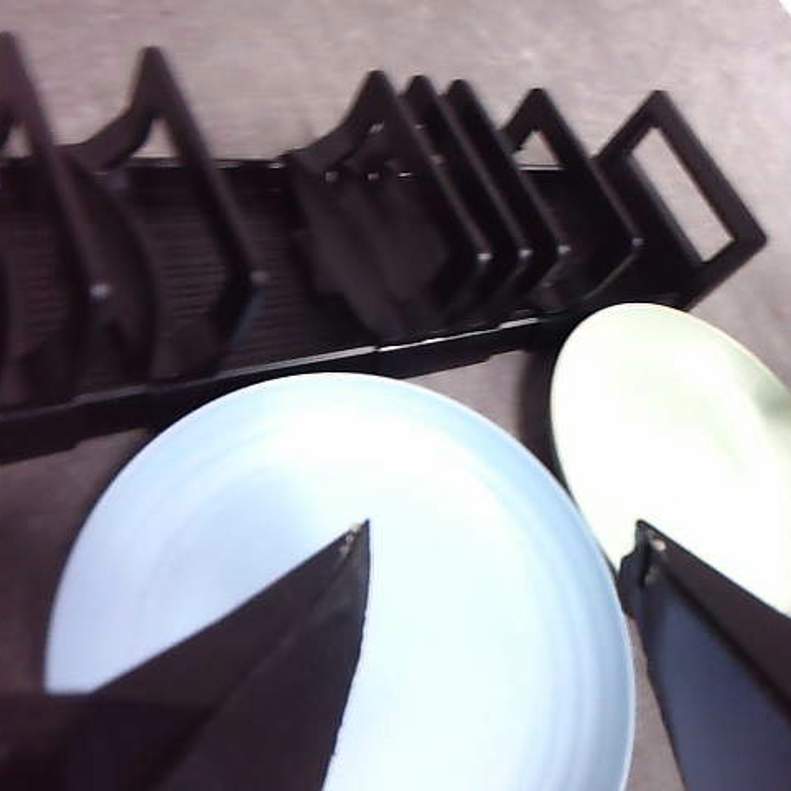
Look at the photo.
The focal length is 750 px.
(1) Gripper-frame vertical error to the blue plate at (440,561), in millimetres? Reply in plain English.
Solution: For the arm to point straight at the blue plate at (440,561), its up/down shift in the tool frame is 101 mm down.
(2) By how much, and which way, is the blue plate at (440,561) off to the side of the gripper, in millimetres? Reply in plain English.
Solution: Seen from the wrist camera, the blue plate at (440,561) is offset from the fingertips by 26 mm to the left.
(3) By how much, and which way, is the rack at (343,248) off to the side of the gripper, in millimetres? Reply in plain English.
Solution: Seen from the wrist camera, the rack at (343,248) is offset from the fingertips by 73 mm to the left.
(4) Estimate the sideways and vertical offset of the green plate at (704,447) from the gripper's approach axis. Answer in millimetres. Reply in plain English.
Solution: The in-plane displacement from the gripper axis to the green plate at (704,447) amounts to 115 mm to the right and 106 mm down.
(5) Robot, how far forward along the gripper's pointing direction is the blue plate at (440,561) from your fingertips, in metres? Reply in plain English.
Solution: Moving straight along its axis, the tool tip reaches the level of the blue plate at (440,561) after 0.160 m.
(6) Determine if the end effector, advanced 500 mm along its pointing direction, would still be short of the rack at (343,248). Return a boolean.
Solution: false
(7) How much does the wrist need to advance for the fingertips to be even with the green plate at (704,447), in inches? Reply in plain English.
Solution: Ignoring sideways offset, the green plate at (704,447) is ahead of the fingertips along the gripper's pointing direction by 11.3 in.
